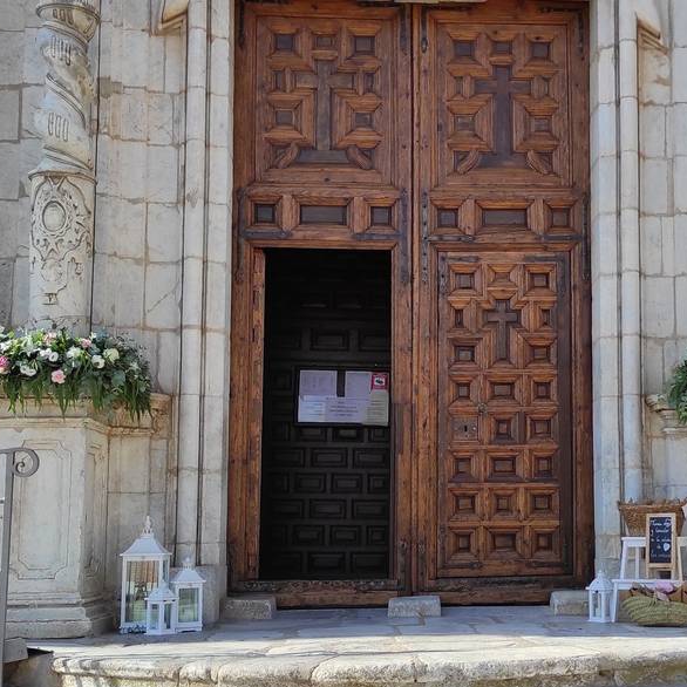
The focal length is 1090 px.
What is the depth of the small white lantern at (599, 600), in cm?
677.0
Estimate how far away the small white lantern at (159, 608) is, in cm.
634.4
